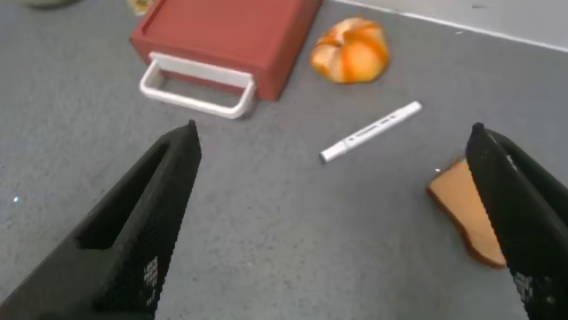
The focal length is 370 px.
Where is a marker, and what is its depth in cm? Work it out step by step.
Position in the image: (374, 129)
Opposite edges: (320, 159), (420, 104)
Size in pixels = sqrt((420 - 320)^2 + (159 - 104)^2) = 114 px
True size: about 14.6 cm
Distance from the camera = focal length * true size / size in pixels = 370 * 14.6 / 114 = 47.4 cm
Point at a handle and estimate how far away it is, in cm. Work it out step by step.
Position in the image: (168, 63)
Opposite edges: (192, 109), (203, 63)
Size in pixels = sqrt((203 - 192)^2 + (109 - 63)^2) = 47 px
True size: about 6.1 cm
Distance from the camera = focal length * true size / size in pixels = 370 * 6.1 / 47 = 48.0 cm
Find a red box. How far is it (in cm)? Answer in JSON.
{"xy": [230, 16], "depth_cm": 47.7}
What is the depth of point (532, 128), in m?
0.46
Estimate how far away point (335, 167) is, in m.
0.46
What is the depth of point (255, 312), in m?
0.39
